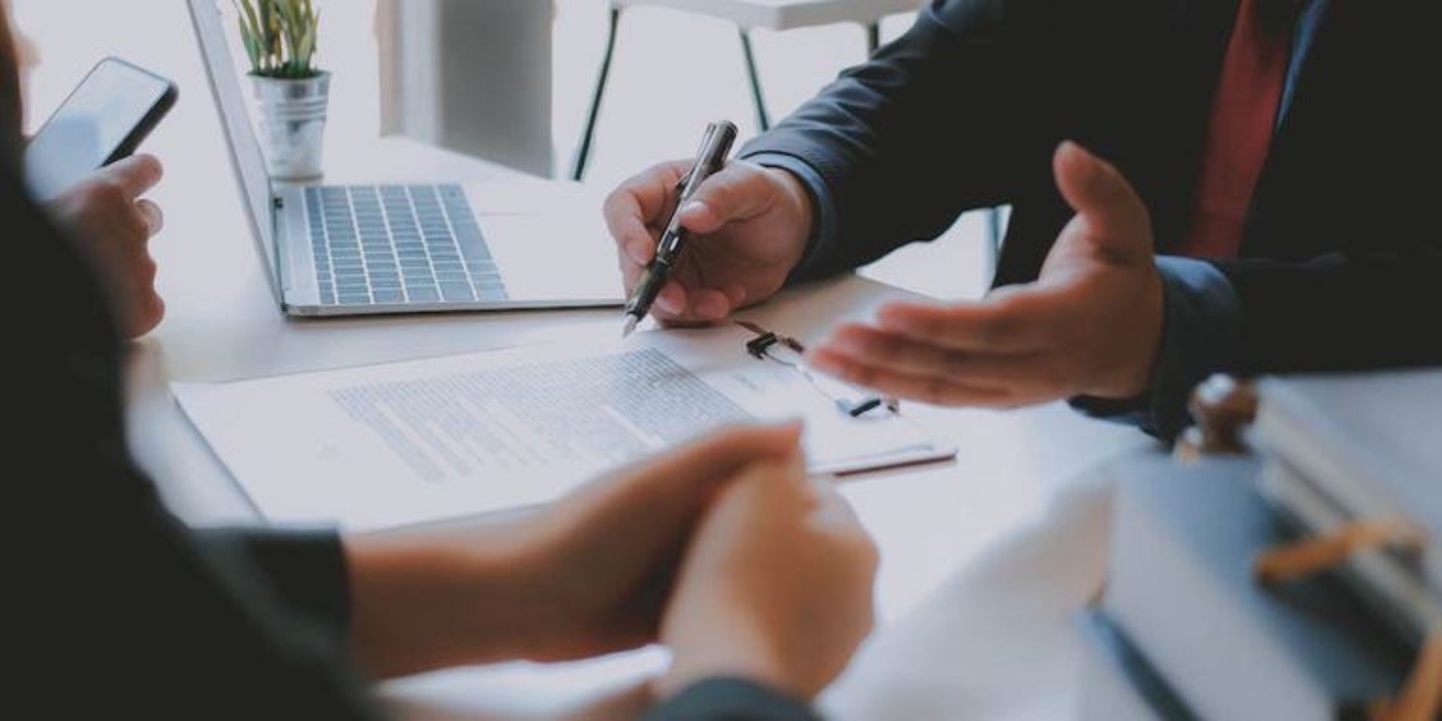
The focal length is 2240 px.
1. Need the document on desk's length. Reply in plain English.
Around 13.9 inches long.
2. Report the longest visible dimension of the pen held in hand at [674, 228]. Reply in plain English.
5.1 inches.
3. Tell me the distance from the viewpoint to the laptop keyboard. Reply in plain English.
I'd say 52.9 inches.
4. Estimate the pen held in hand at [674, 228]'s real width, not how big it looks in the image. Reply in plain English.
Best guess: 0.5 inches.
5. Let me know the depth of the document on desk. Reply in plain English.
It's about 42.1 inches away.
